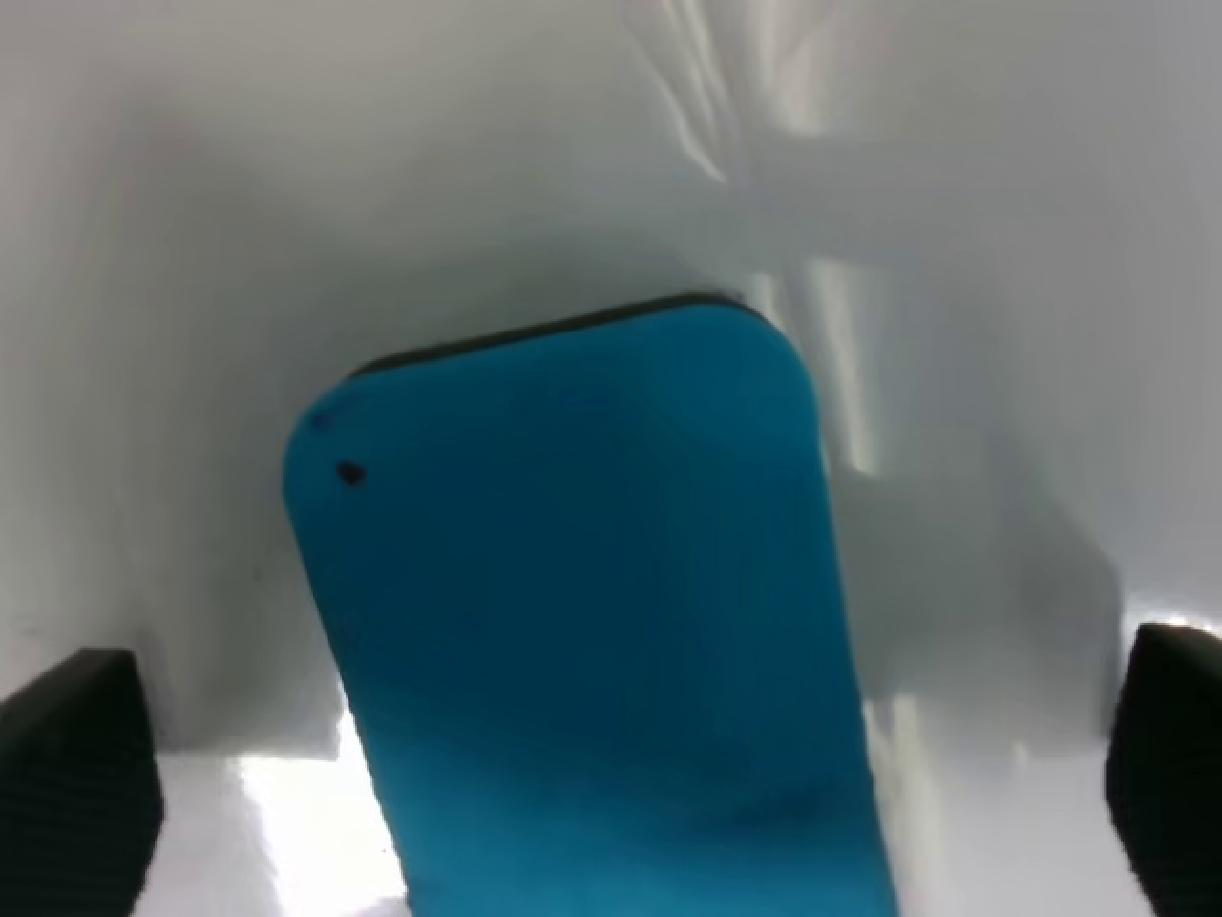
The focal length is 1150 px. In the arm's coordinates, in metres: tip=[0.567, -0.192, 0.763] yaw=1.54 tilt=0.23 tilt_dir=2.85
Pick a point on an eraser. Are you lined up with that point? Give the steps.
Eraser: pixel (575, 612)
Going straight down, the gripper lands at: (651, 760)
Offset right in the image ≈ -0.008 m
Offset up in the image ≈ 0.018 m
Image right, in the arm's axes = (cos(yaw), sin(yaw)) = (cos(1.54), sin(1.54)) = (0.031, 1.000)
Image up, in the arm's axes = (-sin(yaw), cos(yaw)) = (-1.000, 0.031)
Move = offset right * image right + offset up * image up = -0.008 * (0.031, 1.000) + 0.018 * (-1.000, 0.031) = (-0.018, -0.007) m
Goal = tip + move = (0.567, -0.192) + (-0.018, -0.007) = (0.549, -0.199) m
Distance to move = sqrt((-0.018)^2 + (-0.007)^2) = 0.019 m
Lined up (within 0.02 m)? 0.019 < 0.02, so yes
